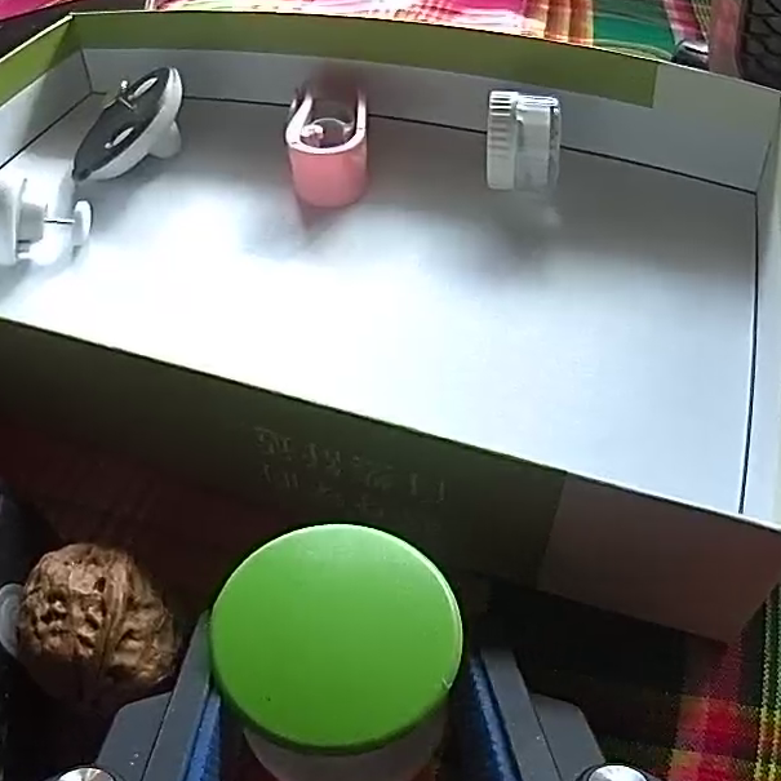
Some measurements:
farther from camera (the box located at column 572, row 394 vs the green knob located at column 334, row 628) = box
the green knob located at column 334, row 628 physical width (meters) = 0.032
